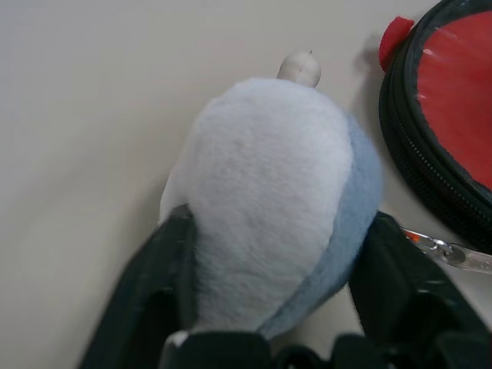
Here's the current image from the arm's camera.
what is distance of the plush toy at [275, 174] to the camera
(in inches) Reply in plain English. The plush toy at [275, 174] appears at a camera distance of 2.9 in.
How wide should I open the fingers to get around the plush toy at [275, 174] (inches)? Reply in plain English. Width-wise, the plush toy at [275, 174] comes in at 2.2 in.
